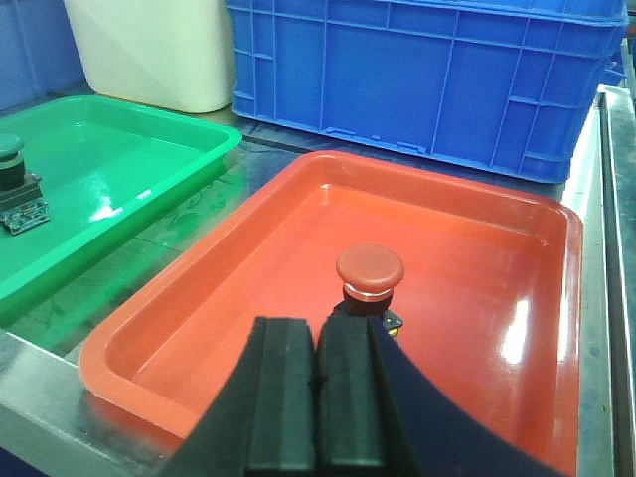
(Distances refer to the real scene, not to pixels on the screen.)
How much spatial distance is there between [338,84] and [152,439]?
16.68 inches

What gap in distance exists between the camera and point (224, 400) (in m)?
0.085

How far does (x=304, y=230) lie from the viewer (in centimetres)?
43.1

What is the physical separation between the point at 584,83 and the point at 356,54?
223mm

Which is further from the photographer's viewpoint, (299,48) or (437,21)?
(299,48)

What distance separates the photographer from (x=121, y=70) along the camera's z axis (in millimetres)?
646

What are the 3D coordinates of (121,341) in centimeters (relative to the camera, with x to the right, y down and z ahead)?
(-11.5, 7.0, 29.1)

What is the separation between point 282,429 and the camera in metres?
0.079

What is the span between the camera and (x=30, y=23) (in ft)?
2.095

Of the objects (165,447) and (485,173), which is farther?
(485,173)

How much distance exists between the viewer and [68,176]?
50.0 centimetres

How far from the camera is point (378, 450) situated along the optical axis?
0.078m

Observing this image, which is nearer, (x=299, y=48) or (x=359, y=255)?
(x=359, y=255)

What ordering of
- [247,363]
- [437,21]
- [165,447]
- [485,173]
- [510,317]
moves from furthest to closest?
[485,173]
[437,21]
[510,317]
[165,447]
[247,363]

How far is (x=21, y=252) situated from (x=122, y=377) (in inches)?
6.99

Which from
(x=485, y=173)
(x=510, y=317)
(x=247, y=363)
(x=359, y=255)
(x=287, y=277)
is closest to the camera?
(x=247, y=363)

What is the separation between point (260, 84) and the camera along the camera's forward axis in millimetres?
602

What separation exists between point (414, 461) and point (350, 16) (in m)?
0.510

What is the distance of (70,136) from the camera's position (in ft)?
1.893

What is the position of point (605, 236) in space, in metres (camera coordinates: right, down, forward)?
(0.247, 0.012, 0.424)

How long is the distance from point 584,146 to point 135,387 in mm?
538

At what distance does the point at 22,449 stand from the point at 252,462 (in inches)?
9.08

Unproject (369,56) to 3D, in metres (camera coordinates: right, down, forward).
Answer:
(0.056, -0.177, 0.525)
